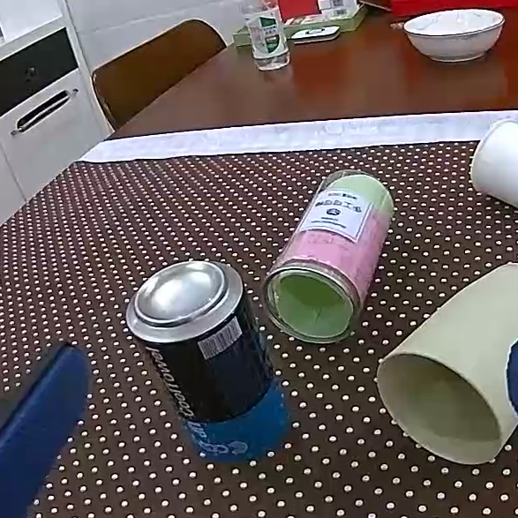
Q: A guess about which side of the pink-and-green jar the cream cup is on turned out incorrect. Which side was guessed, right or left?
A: left
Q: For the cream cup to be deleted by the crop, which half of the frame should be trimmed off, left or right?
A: right
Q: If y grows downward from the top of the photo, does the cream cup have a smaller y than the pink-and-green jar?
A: no
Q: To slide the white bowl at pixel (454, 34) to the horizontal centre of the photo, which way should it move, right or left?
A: left
